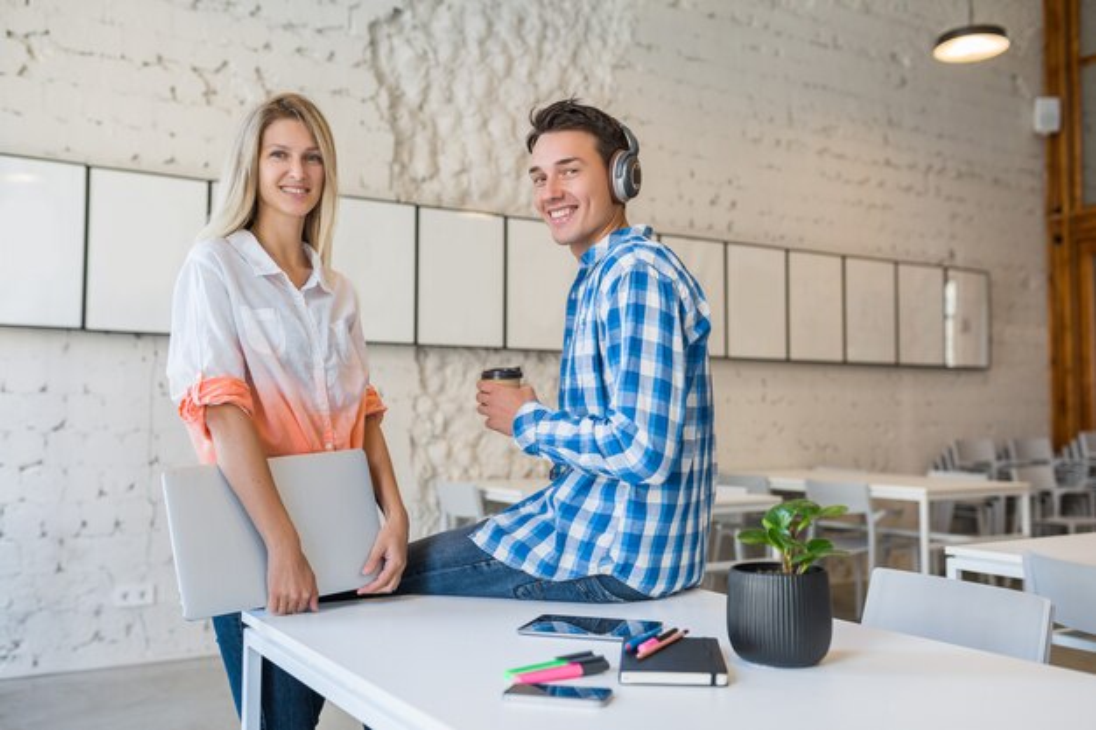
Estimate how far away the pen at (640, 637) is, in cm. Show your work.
Edges: (623, 651), (660, 622)
Physical size across the view: about 5.8 cm
Size in the image = sqrt((660 - 623)^2 + (651 - 622)^2) = 47 px
Focal length: about 1000 px
Depth = focal length * physical size / size in the image = 1000 * 5.8 / 47 = 123.4 cm
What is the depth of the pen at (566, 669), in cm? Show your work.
Edges: (512, 682), (608, 663)
Physical size across the view: about 11.2 cm
Size in the image = sqrt((608 - 512)^2 + (682 - 663)^2) = 98 px
Depth = focal length * physical size / size in the image = 1000 * 11.2 / 98 = 114.3 cm
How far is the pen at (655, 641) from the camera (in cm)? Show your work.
Edges: (635, 655), (680, 629)
Physical size across the view: about 6.4 cm
Size in the image = sqrt((680 - 635)^2 + (655 - 629)^2) = 52 px
Depth = focal length * physical size / size in the image = 1000 * 6.4 / 52 = 123.1 cm
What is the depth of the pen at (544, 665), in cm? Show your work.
Edges: (504, 676), (594, 653)
Physical size across the view: about 10.9 cm
Size in the image = sqrt((594 - 504)^2 + (676 - 653)^2) = 93 px
Depth = focal length * physical size / size in the image = 1000 * 10.9 / 93 = 117.2 cm
